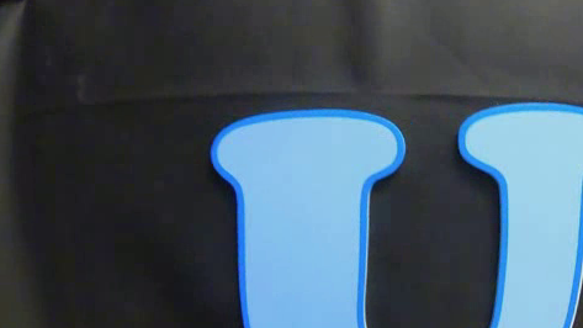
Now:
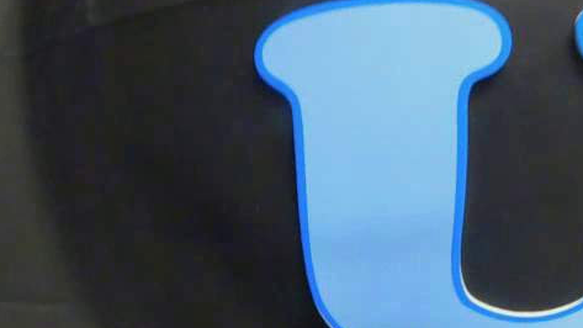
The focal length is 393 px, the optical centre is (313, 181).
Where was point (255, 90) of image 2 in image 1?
[210, 179]
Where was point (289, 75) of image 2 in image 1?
[236, 171]
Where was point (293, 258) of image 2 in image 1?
[232, 314]
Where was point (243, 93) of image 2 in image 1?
[200, 179]
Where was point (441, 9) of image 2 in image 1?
[351, 123]
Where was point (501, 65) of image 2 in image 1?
[396, 167]
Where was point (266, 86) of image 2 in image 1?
[219, 177]
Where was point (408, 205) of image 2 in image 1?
[321, 274]
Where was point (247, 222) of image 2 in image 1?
[196, 283]
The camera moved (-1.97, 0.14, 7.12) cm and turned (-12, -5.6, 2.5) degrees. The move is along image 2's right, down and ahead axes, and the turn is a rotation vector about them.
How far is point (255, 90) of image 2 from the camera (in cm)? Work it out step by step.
Match in image 1: (210, 179)
Lens distortion: too large to triangulate
Depth ≈ 26.3 cm
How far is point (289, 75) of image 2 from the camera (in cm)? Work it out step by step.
Match in image 1: (236, 171)
Lens distortion: too large to triangulate
Depth ≈ 24.7 cm
